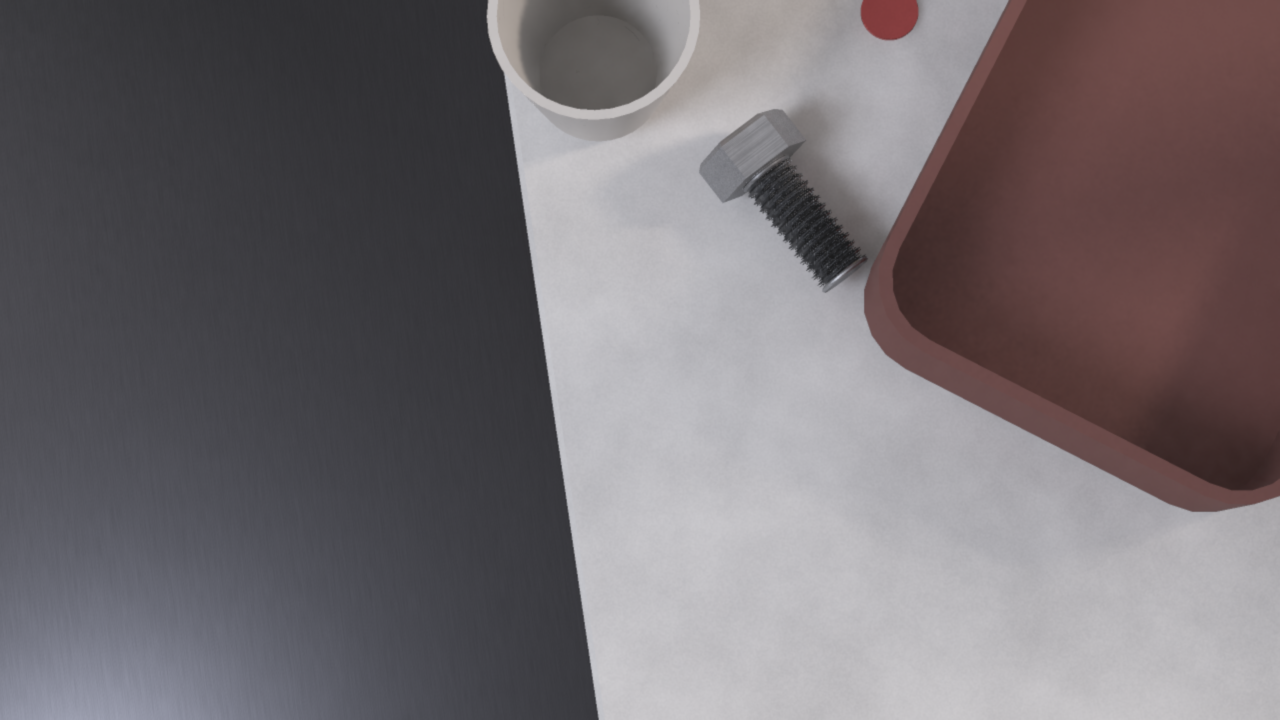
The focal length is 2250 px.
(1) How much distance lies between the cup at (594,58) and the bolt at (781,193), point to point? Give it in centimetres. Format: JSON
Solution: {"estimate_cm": 8.3}
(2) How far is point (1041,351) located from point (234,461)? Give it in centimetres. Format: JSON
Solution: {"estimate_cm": 93.2}
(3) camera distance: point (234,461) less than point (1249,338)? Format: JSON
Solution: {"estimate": false}
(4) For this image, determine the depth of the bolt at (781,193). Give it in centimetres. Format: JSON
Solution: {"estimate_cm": 75.8}
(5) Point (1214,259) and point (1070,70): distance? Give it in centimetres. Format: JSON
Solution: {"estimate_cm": 8.2}
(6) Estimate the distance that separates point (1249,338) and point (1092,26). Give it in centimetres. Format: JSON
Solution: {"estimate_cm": 12.1}
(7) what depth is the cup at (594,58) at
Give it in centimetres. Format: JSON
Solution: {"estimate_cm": 78.2}
